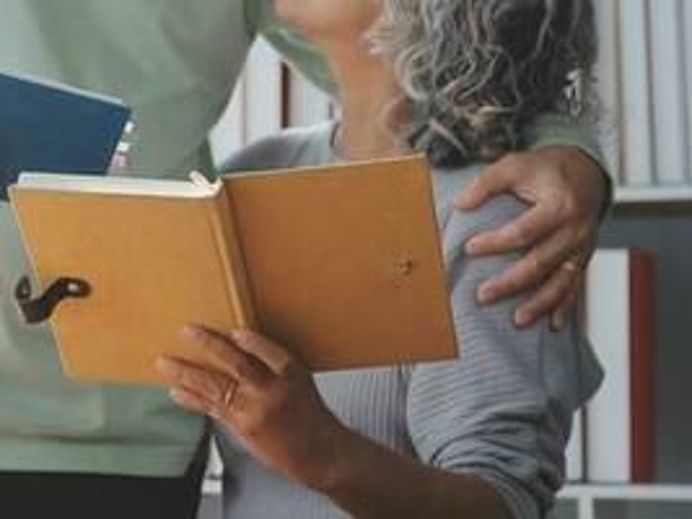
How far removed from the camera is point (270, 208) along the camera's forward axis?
1.18m

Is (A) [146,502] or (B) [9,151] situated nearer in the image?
(B) [9,151]

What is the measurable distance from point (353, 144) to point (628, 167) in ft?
2.62

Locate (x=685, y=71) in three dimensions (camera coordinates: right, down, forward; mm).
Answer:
(422, -234, 2404)

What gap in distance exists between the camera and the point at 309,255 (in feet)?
3.96

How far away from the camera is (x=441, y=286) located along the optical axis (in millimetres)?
1233

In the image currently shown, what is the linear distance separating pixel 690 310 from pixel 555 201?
1345mm

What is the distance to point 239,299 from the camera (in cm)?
118

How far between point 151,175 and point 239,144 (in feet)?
2.65

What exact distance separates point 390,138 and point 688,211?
1032 mm

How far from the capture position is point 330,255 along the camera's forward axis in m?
1.21

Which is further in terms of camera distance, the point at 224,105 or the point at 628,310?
the point at 628,310

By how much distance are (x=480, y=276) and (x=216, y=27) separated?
38 cm

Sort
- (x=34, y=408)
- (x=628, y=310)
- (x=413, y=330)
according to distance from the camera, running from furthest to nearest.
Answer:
(x=628, y=310)
(x=34, y=408)
(x=413, y=330)

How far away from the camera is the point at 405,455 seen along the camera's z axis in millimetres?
1454

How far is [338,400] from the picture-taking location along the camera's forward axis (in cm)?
157

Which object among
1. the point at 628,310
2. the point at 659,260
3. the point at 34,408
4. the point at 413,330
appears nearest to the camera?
the point at 413,330

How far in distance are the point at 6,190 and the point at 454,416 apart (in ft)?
1.30

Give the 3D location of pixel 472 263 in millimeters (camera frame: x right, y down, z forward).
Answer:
(99, 3, 1497)

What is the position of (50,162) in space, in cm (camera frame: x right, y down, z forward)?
(-20, -7, 126)

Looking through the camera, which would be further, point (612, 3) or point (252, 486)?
point (612, 3)

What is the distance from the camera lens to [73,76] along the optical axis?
1608 mm

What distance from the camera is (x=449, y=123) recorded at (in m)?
1.58
